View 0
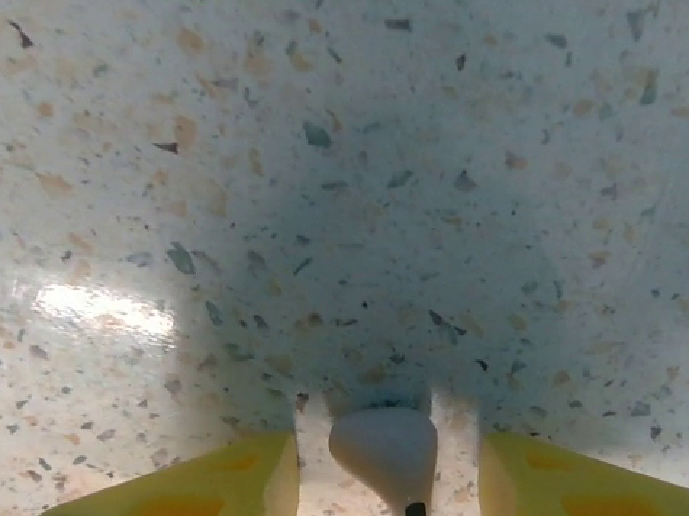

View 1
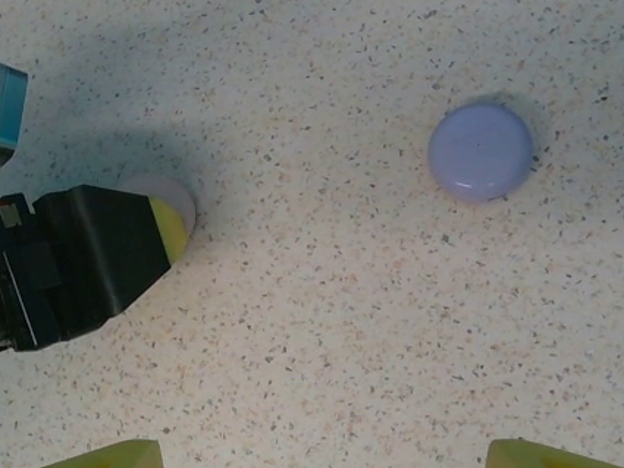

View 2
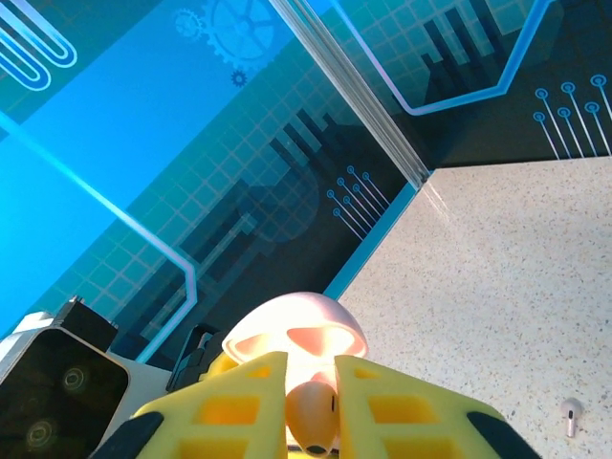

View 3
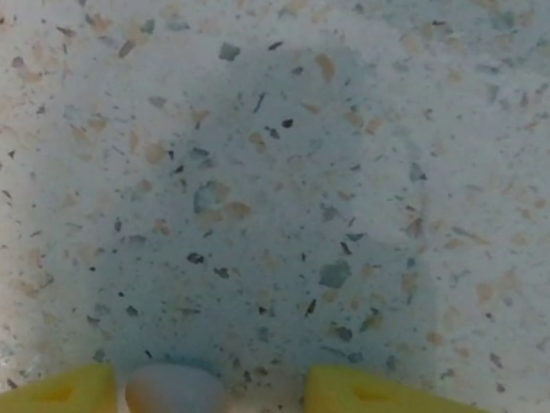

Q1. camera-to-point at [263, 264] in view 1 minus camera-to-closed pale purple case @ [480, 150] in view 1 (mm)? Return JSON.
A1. {"result_mm": 43}

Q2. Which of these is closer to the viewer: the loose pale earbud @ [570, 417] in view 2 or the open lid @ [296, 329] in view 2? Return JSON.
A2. {"result": "open lid"}

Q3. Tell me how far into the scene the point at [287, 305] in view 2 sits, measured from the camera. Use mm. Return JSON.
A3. {"result_mm": 109}

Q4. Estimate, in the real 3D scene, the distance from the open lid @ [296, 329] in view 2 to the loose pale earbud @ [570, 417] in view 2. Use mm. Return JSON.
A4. {"result_mm": 393}

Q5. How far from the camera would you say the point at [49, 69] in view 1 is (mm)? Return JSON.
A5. {"result_mm": 404}

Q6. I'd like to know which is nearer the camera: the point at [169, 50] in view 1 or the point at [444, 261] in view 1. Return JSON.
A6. {"result": "point at [444, 261] in view 1"}

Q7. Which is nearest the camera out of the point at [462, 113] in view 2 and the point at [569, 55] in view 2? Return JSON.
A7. {"result": "point at [569, 55] in view 2"}

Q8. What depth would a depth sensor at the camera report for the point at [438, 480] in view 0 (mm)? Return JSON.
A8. {"result_mm": 97}

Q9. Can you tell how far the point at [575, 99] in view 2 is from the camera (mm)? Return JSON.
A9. {"result_mm": 525}

